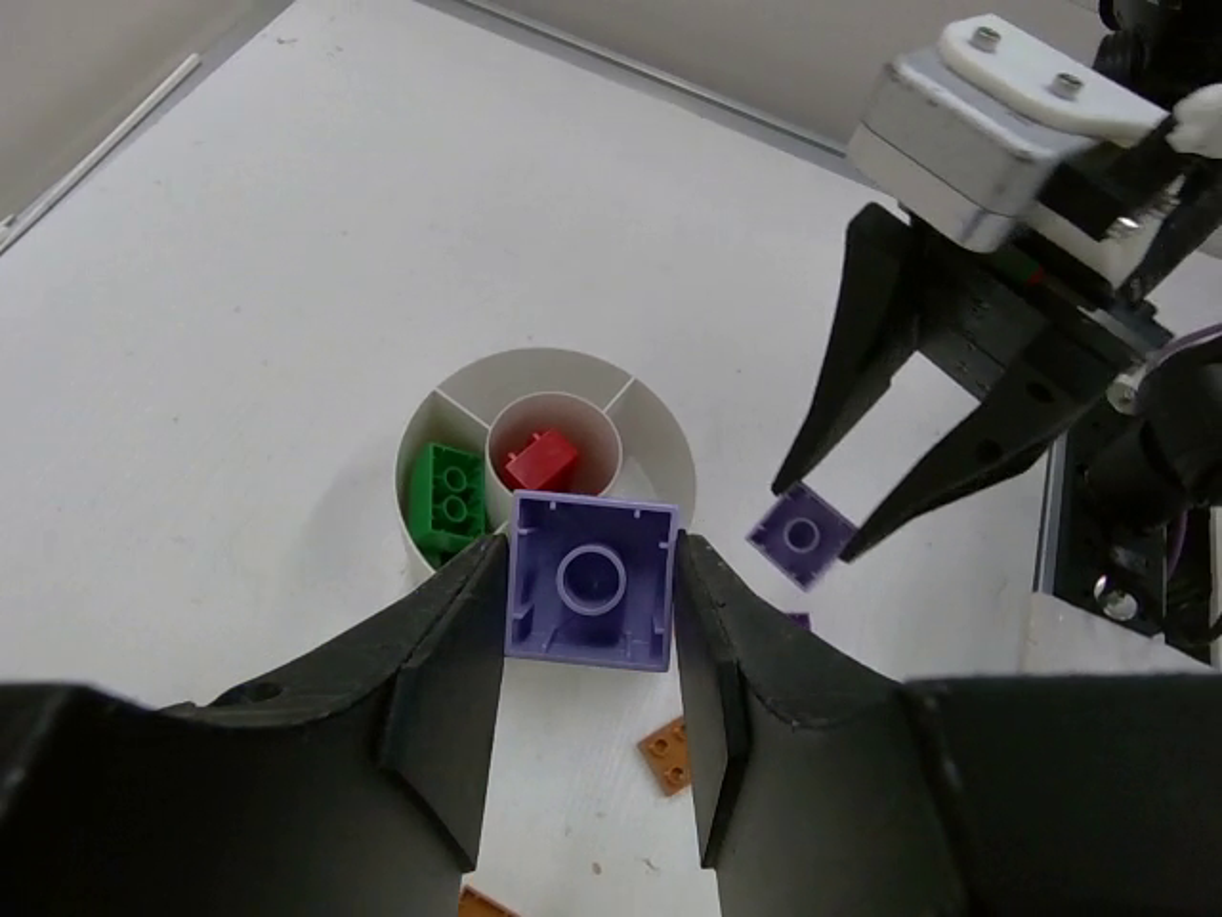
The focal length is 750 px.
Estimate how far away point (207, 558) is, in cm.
40.8
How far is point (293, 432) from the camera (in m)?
0.450
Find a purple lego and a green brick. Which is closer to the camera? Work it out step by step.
Purple lego: pixel (592, 558), depth ≈ 14.6 cm
Green brick: pixel (447, 476), depth ≈ 37.7 cm
Compare the depths: 14.6 < 37.7
Closer: purple lego
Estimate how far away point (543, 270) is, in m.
0.541
